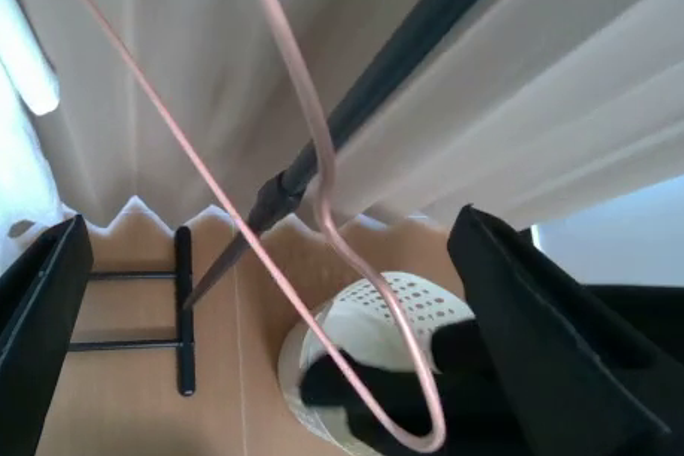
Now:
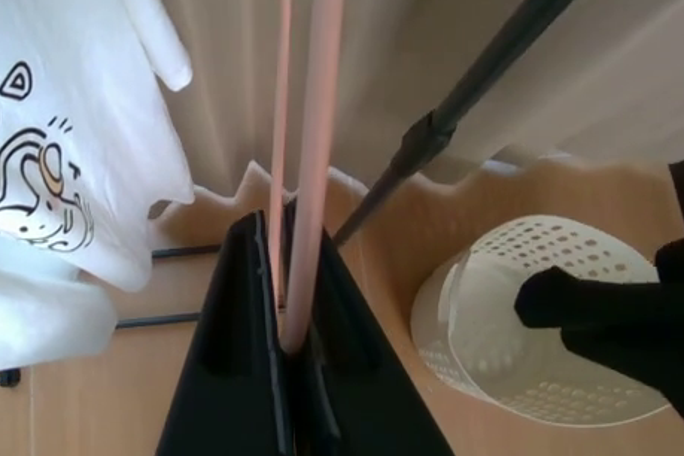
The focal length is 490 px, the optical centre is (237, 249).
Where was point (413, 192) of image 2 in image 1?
[290, 238]
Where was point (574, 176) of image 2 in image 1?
[432, 238]
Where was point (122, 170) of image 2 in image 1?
out of view
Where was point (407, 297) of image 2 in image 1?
[277, 340]
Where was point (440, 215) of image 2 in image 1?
[314, 262]
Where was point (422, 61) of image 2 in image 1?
[299, 117]
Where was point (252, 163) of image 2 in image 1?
[134, 198]
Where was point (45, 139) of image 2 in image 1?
out of view
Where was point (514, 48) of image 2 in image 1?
[349, 125]
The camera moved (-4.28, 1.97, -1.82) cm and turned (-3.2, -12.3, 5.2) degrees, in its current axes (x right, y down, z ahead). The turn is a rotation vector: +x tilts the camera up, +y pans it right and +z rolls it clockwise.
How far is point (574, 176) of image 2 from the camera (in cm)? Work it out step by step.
Same point in image 1: (432, 238)
Lens distortion: small
Corrected for the turn = (432, 238) rotated by (3.2, 12.3, -5.2) degrees = (565, 182)
Parallax in x = 565 − 574 = -9 px, too small to triangulate
Estimated depth ≈ 127.0 cm
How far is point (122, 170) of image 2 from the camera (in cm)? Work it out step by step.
Same point in image 1: out of view, so can't triangulate
Estimated depth ≈ 67.0 cm
